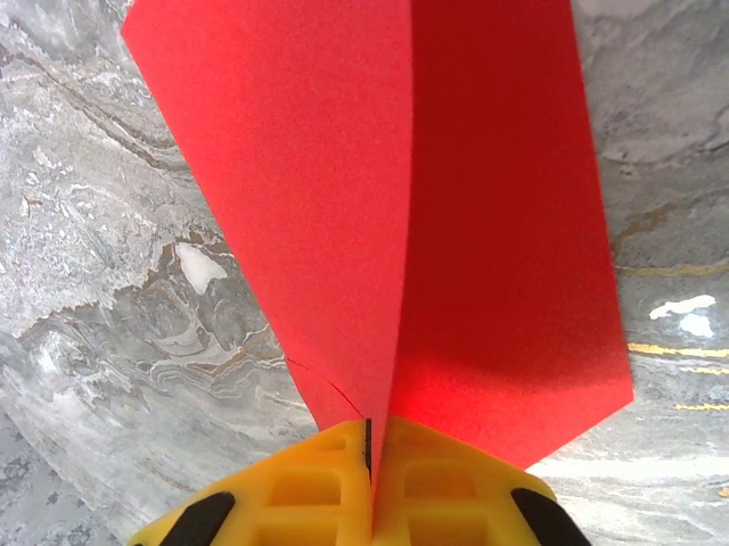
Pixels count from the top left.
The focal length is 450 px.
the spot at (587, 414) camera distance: 9.3 cm
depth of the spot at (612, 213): 7.2 cm
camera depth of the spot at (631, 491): 9.9 cm
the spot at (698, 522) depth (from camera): 9.4 cm
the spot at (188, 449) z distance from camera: 23.6 cm
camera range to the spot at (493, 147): 7.5 cm
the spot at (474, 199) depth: 8.1 cm
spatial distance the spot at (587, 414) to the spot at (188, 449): 21.1 cm
